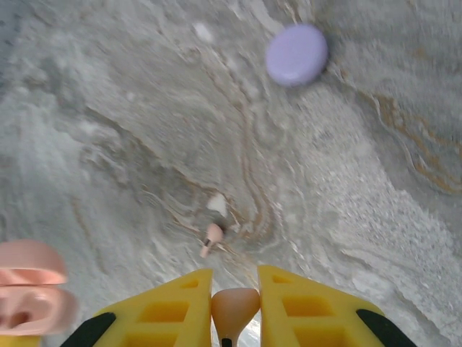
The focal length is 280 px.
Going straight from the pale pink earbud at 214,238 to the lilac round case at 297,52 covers 16 centimeters.
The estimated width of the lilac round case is 5 centimeters.
